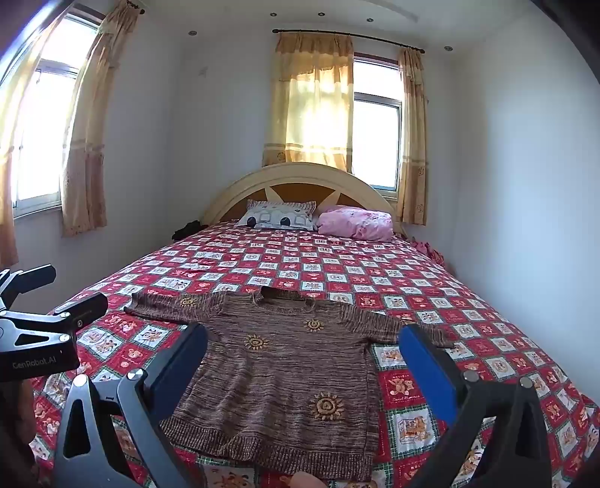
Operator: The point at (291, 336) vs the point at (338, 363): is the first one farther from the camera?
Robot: yes
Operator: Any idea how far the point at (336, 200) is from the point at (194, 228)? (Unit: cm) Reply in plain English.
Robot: Measured in 3D, the distance from the point at (336, 200) to the point at (194, 228) is 130.9 cm.
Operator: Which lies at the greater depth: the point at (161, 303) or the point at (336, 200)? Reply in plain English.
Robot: Between the point at (161, 303) and the point at (336, 200), the object deeper in the scene is the point at (336, 200).
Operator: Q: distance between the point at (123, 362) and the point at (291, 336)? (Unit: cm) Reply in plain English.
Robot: The point at (291, 336) lies at a distance from the point at (123, 362) of about 39.5 cm.
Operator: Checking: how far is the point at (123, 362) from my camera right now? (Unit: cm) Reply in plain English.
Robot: Seen from the camera, the point at (123, 362) lies at a depth of 33.7 cm.
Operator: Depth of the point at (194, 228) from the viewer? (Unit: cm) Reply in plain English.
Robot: In camera coordinates, the point at (194, 228) has a depth of 194.8 cm.
